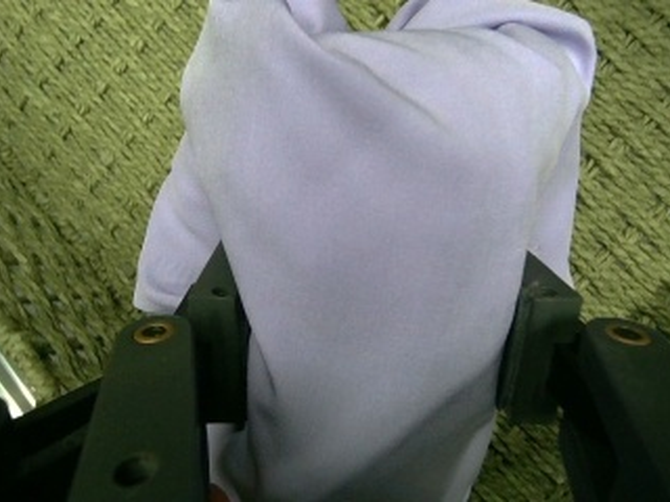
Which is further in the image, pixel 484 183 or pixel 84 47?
pixel 84 47

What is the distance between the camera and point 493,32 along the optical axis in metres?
0.08

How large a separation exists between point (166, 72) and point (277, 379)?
0.567 ft

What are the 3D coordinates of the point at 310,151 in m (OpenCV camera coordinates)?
(-0.004, -0.015, 0.070)

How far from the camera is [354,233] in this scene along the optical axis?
0.232 ft

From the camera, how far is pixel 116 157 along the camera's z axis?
20.3 centimetres

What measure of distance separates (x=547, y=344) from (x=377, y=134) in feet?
0.15

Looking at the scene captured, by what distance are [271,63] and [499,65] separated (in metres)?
0.04

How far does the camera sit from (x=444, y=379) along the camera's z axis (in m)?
0.07

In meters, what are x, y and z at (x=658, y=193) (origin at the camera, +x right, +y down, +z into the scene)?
(0.120, -0.021, 0.168)

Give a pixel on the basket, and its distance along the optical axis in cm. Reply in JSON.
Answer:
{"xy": [21, 126], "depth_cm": 21.0}

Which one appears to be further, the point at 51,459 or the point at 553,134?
the point at 553,134

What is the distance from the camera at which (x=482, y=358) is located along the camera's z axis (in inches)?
3.01

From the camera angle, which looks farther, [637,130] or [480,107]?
[637,130]

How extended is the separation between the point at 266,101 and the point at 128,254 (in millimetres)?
156

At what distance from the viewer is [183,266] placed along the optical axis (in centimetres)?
11.5

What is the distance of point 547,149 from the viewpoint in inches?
3.15

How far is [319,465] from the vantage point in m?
0.08
